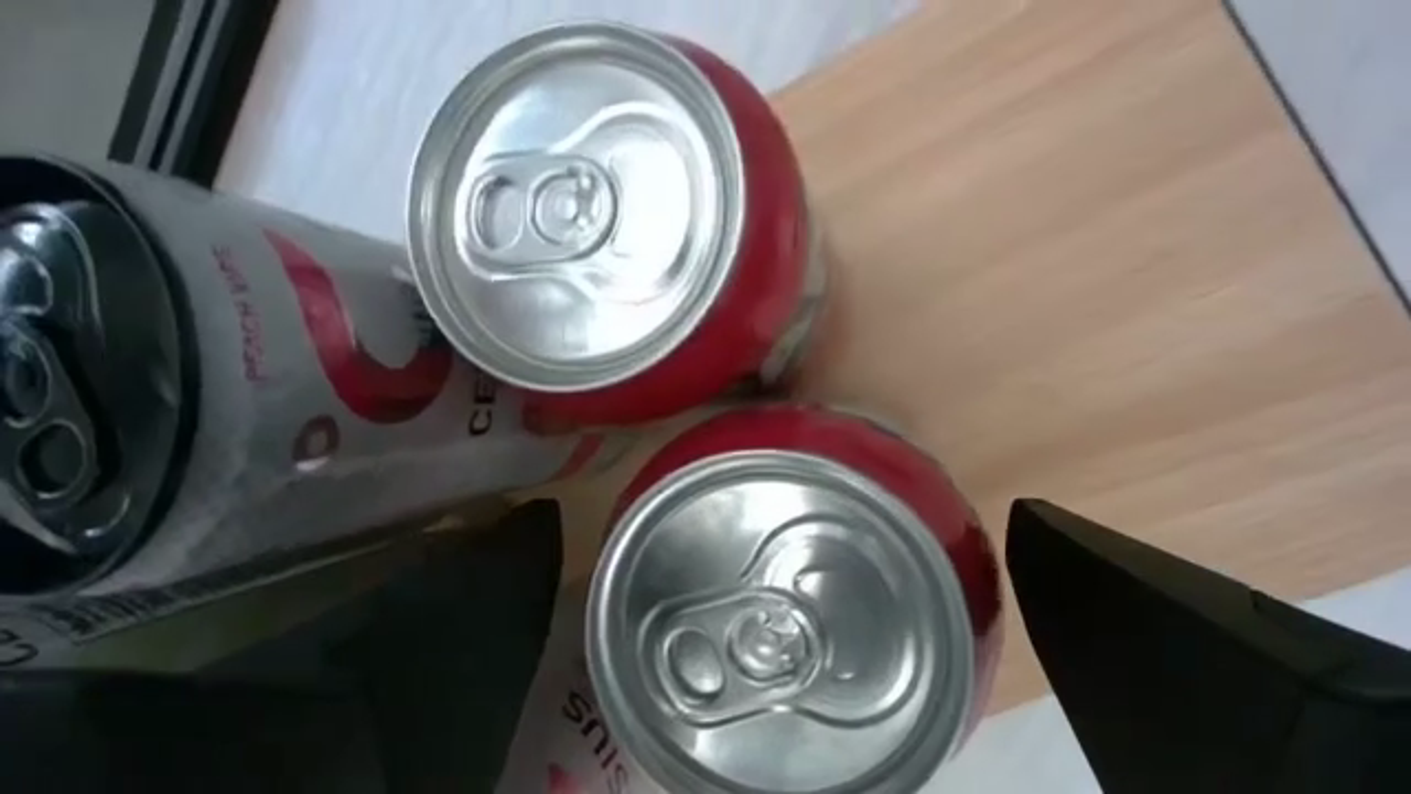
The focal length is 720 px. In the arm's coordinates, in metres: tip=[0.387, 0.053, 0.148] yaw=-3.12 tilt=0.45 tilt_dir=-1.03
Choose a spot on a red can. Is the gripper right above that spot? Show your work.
Red can: pixel (614, 230)
Where the gripper would land: (778, 528)
Offset right in the picture ≈ -0.021 m
Offset up in the picture ≈ 0.042 m
Picture right, in the arm's axes = (cos(yaw), sin(yaw)) = (cos(-3.12), sin(-3.12)) = (-1.000, -0.022)
Picture up, in the arm's axes = (-sin(yaw), cos(yaw)) = (0.022, -1.000)
Move = offset right · picture right + offset up · picture up = -0.021 · (-1.000, -0.022) + 0.042 · (0.022, -1.000) = (0.022, -0.042) m
New position = tip + move = (0.387, 0.053) + (0.022, -0.042) = (0.409, 0.011) m
Distance to move = √(0.022² + (-0.042)²) = 0.047 m
Lined up (within 0.02 m)? 0.047 ≥ 0.02, so no
